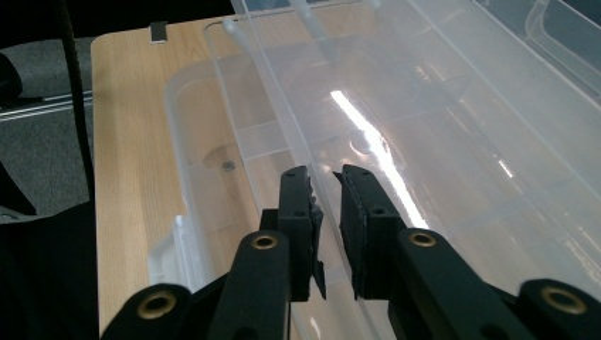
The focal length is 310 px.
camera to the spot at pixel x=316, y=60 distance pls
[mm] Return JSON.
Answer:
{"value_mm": 221}
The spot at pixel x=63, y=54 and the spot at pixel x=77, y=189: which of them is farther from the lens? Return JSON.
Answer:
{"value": "spot at pixel x=63, y=54"}
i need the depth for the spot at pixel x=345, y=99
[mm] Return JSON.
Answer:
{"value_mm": 212}
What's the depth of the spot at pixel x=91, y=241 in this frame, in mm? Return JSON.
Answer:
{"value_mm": 348}
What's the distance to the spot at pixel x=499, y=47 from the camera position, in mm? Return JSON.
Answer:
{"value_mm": 212}
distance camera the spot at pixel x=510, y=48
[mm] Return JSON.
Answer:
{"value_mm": 210}
